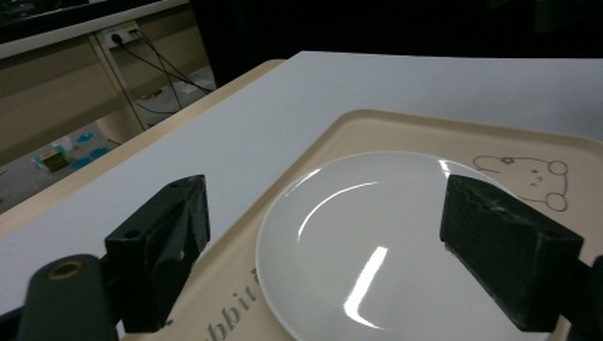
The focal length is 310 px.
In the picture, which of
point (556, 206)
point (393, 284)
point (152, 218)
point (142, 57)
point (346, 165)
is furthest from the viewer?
point (142, 57)

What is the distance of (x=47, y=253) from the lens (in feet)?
0.953

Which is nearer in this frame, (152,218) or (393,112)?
(152,218)

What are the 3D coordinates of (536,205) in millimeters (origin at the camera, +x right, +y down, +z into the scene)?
(193, 28, 251)

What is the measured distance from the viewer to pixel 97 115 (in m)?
1.413

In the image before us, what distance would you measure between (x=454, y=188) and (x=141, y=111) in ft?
5.827

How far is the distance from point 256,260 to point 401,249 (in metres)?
0.111

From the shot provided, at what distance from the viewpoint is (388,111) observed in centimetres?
37.9

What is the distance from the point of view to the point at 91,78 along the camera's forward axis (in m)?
1.360

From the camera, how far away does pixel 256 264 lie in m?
0.229

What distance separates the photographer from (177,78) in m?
1.670

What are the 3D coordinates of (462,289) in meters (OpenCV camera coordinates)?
(0.108, 0.079, 0.205)

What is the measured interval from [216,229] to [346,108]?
0.838ft

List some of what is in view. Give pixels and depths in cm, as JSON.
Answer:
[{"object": "plate", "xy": [370, 242], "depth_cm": 24.7}]

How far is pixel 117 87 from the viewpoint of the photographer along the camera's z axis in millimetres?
1456

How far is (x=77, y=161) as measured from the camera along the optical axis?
1783mm

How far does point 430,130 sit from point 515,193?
122 millimetres

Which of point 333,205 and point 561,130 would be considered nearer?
point 333,205
